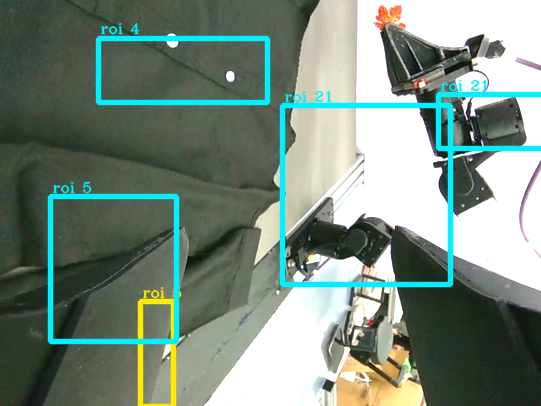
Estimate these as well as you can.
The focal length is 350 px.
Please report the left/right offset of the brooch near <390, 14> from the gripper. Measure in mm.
139 mm right
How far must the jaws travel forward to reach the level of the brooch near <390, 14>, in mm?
405 mm
